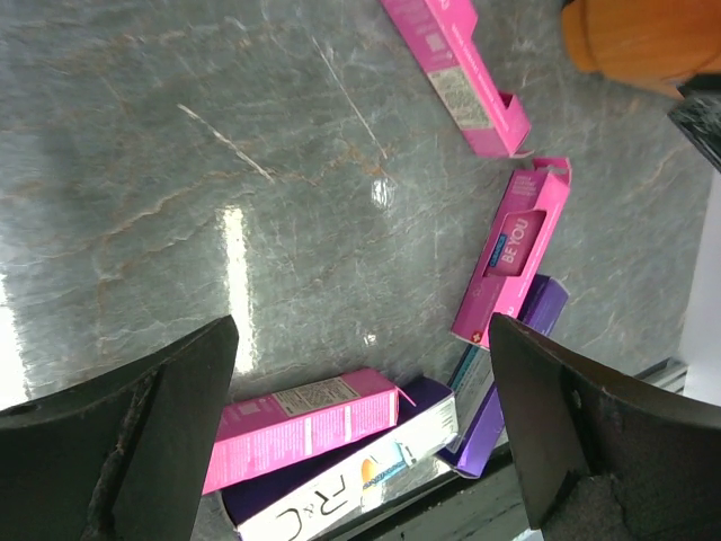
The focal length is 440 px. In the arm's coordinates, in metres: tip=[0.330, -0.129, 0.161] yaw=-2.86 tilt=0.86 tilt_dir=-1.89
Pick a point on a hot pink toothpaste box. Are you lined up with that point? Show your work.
Hot pink toothpaste box: at (268, 433)
Going straight down, the gripper lands at: (230, 262)
Gap right in the image ≈ 0.006 m
Gap up in the image ≈ -0.103 m
Image right, in the arm's axes = (cos(yaw), sin(yaw)) = (cos(-2.86), sin(-2.86)) = (-0.961, -0.278)
Image up, in the arm's axes = (-sin(yaw), cos(yaw)) = (0.278, -0.961)
Move = gap right × image right + gap up × image up = 0.006 × (-0.961, -0.278) + (-0.103) × (0.278, -0.961) = (-0.034, 0.097) m
New position = tip + move = (0.330, -0.129) + (-0.034, 0.097) = (0.296, -0.032) m
Distance to move = √((-0.034)² + 0.097²) = 0.103 m
Lined up (within 0.02 m)? 0.103 ≥ 0.02, so no
